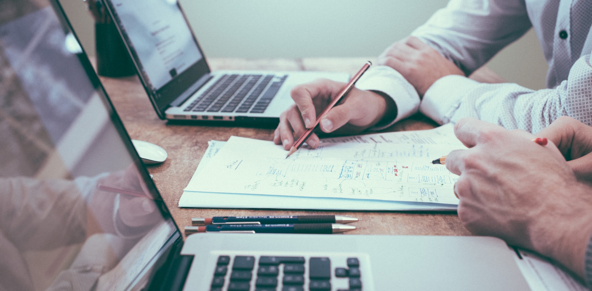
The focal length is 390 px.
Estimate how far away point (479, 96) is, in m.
0.509
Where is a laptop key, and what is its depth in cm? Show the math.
Pixel: (280, 260)
Edges: (259, 260), (303, 259)
Apparent size = √((303 - 259)² + (260 - 259)²) = 44 px
Actual size ≈ 3.2 cm
Distance = focal length × actual size / apparent size = 390 × 3.2 / 44 = 28.4 cm
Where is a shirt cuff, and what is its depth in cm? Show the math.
Pixel: (392, 90)
Edges: (369, 68), (412, 114)
Apparent size = √((412 - 369)² + (114 - 68)²) = 63 px
Actual size ≈ 8.9 cm
Distance = focal length × actual size / apparent size = 390 × 8.9 / 63 = 55.1 cm
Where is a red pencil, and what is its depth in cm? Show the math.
Pixel: (328, 108)
Edges: (286, 157), (370, 61)
Apparent size = √((370 - 286)² + (157 - 61)²) = 128 px
Actual size ≈ 15.6 cm
Distance = focal length × actual size / apparent size = 390 × 15.6 / 128 = 47.5 cm
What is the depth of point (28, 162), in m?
0.226
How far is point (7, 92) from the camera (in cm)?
22.6
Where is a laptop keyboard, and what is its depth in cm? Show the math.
Pixel: (238, 94)
Edges: (183, 110), (286, 77)
Apparent size = √((286 - 183)² + (110 - 77)²) = 108 px
Actual size ≈ 16.5 cm
Distance = focal length × actual size / apparent size = 390 × 16.5 / 108 = 59.6 cm
